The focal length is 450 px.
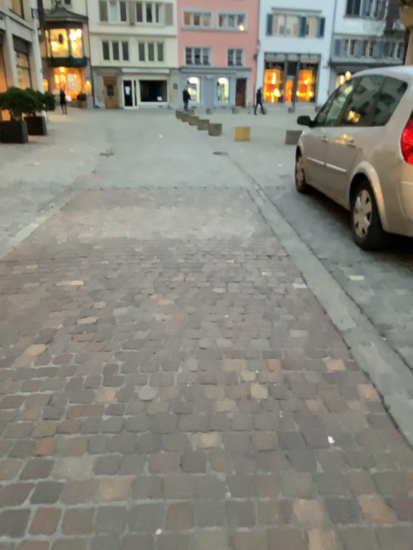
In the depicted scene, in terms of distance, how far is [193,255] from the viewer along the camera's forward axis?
3938mm

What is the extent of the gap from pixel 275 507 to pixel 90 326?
1601mm

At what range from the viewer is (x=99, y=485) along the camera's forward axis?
161 cm

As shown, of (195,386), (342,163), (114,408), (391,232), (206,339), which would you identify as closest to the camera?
(114,408)

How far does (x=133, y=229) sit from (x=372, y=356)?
289cm

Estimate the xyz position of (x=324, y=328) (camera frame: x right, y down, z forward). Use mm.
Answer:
(731, 367, 2773)

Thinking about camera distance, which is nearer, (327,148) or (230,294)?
(230,294)

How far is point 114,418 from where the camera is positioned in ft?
6.37

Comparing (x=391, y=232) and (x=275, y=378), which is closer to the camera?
(x=275, y=378)

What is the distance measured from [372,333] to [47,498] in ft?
6.52

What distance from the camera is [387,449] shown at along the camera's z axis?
71.6 inches

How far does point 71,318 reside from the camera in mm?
2869

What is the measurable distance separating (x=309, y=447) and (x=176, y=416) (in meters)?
0.57

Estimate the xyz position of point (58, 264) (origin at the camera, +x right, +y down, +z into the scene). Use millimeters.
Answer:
(-1247, -40, 3820)

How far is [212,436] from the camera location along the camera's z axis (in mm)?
1848

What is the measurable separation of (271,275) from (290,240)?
953 mm

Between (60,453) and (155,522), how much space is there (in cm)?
51

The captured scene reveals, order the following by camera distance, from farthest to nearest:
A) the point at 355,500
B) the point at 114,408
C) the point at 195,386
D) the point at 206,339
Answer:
the point at 206,339, the point at 195,386, the point at 114,408, the point at 355,500

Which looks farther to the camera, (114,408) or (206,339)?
(206,339)

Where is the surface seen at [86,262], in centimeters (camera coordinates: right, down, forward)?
(-101, -6, 382)

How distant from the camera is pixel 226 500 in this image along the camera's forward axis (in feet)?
5.09

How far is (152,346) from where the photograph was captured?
252 cm

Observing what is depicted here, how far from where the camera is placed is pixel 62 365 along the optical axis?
2.35 meters
